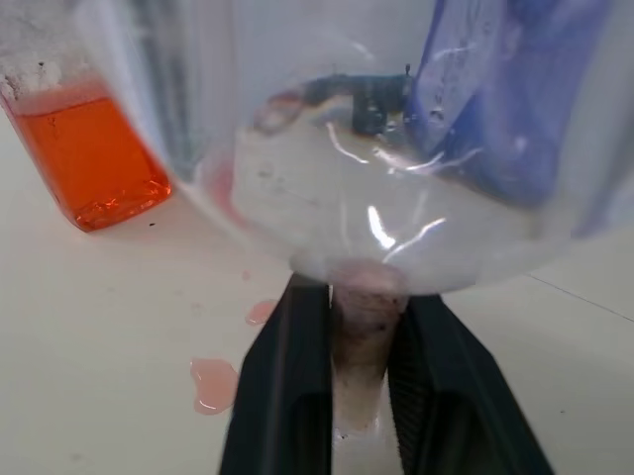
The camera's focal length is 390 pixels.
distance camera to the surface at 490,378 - 6.4cm
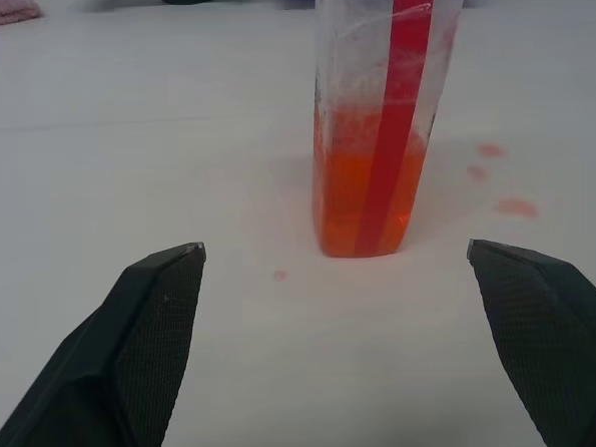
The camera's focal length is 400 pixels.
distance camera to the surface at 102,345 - 6.1cm
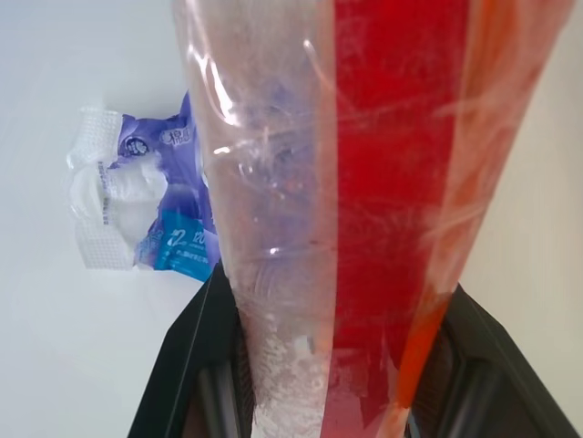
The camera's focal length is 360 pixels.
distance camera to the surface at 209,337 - 6.2cm
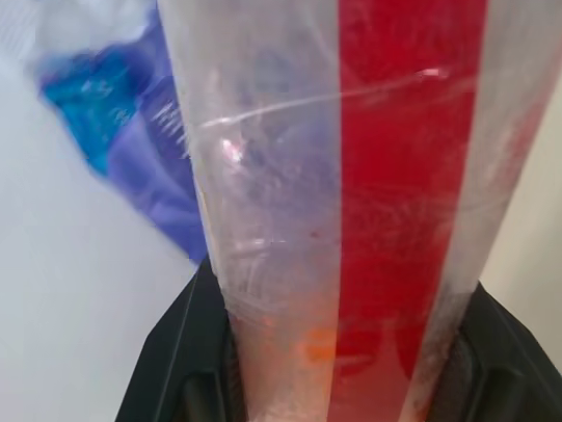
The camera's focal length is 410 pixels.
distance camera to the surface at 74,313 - 47.8cm
